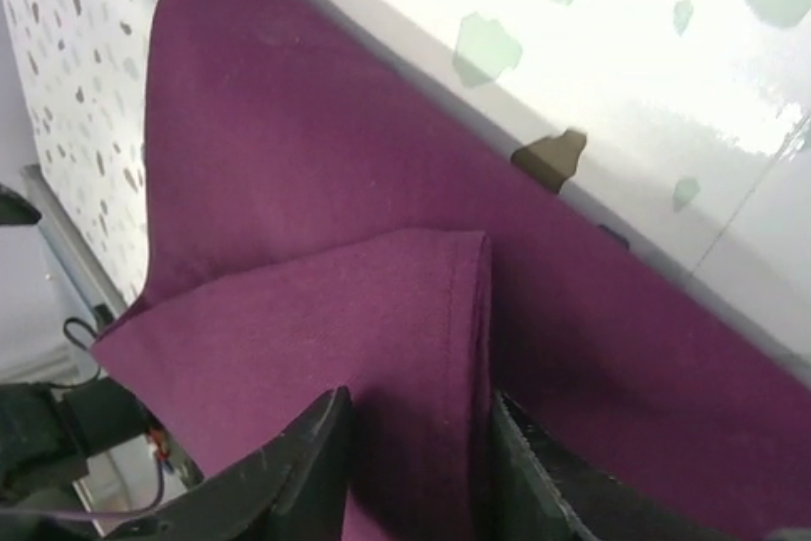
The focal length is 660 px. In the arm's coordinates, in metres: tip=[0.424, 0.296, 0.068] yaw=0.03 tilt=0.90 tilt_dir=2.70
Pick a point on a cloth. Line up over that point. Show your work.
Cloth: pixel (342, 238)
Where the gripper would land: (414, 402)
Offset right in the picture ≈ -0.037 m
Offset up in the picture ≈ 0.026 m
Picture right, in the arm's axes = (cos(yaw), sin(yaw)) = (cos(0.03), sin(0.03)) = (1.000, 0.030)
Picture up, in the arm's axes = (-sin(yaw), cos(yaw)) = (-0.030, 1.000)
Move = offset right × picture right + offset up × picture up = -0.037 × (1.000, 0.030) + 0.026 × (-0.030, 1.000) = (-0.038, 0.025) m
New position = tip + move = (0.424, 0.296) + (-0.038, 0.025) = (0.386, 0.321) m
Length of the move = √((-0.038)² + 0.025²) = 0.045 m
Lined up already (within 0.02 m)? 0.045 ≥ 0.02, so no
